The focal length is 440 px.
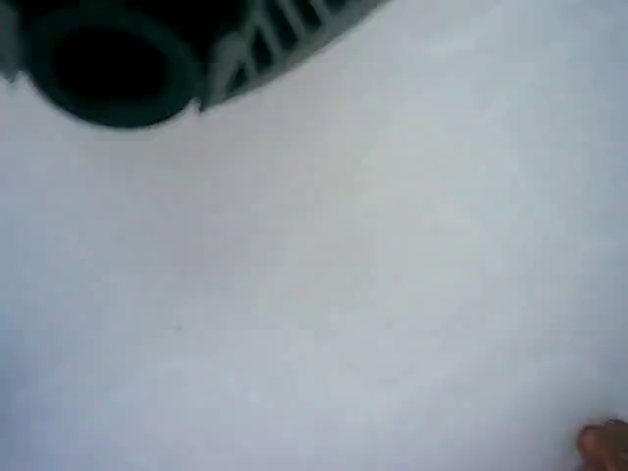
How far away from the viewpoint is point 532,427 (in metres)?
0.18

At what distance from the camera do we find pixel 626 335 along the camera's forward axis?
19.5 cm
